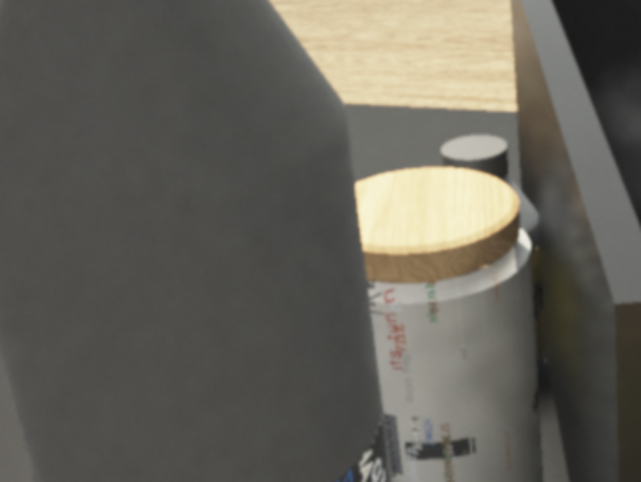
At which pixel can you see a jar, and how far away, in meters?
(454, 355), 0.447 meters

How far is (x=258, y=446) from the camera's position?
269mm

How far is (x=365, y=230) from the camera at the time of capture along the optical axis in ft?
1.479

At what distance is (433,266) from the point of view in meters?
0.435

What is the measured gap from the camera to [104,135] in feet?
0.798
